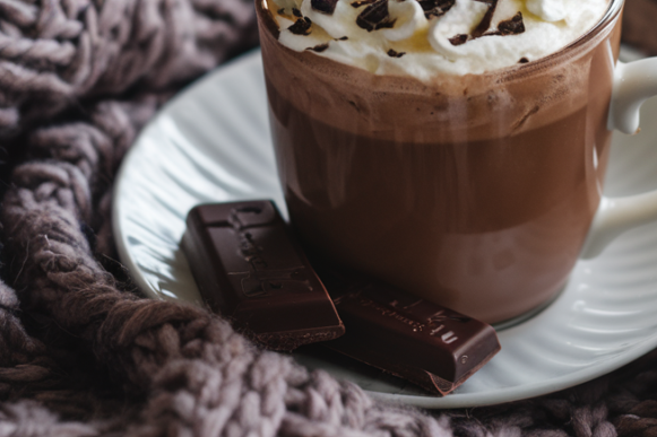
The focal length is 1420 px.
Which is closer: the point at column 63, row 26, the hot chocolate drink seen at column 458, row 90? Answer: The hot chocolate drink seen at column 458, row 90
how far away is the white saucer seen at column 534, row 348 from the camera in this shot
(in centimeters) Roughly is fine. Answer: Approximately 35 cm
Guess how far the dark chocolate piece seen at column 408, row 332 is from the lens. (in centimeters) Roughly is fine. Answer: Approximately 32 cm
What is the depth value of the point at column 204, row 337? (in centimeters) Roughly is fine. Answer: Approximately 32 cm
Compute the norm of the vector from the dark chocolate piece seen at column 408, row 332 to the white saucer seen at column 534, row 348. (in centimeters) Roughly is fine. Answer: Approximately 4 cm
